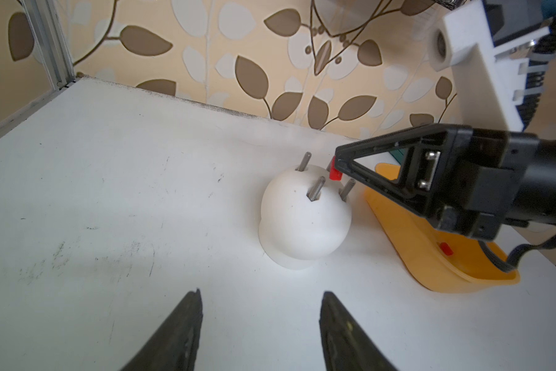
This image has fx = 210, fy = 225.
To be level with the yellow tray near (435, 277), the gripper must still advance 0.150 m.
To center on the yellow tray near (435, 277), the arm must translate right.
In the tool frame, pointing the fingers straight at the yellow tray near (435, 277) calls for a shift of 0.256 m right and 0.162 m down.
